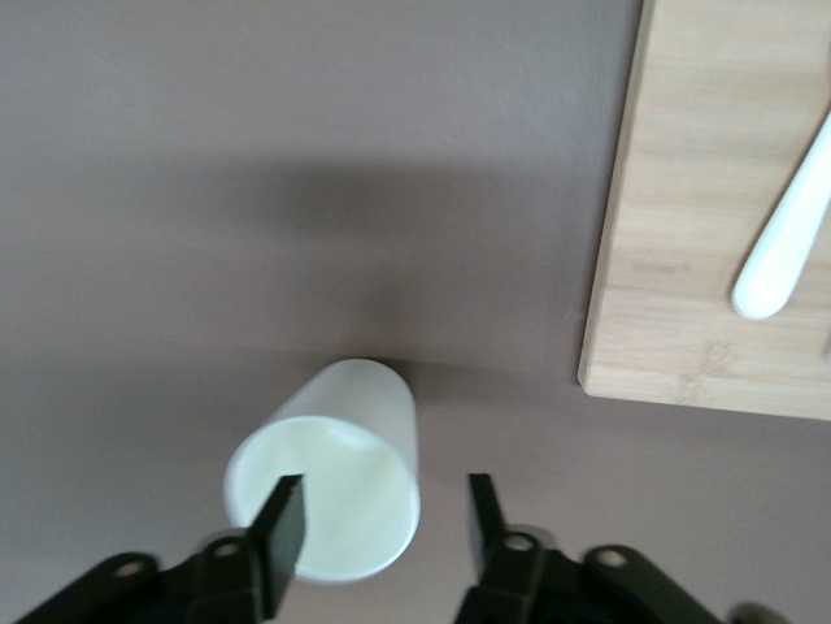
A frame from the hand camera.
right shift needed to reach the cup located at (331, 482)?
nope
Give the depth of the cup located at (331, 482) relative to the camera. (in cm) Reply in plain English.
The camera is separated from the cup located at (331, 482) by 24.2 cm.
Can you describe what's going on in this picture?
Two black gripper fingers reach in from the bottom edge over a plain greyish surface, with a white cup near the left finger. At the upper right is a pale wooden board with a white handle-like object lying on it. Soft shadows fall across the surface.
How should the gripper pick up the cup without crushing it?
Grip its sides gently
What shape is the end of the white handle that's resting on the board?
Smooth and rounded
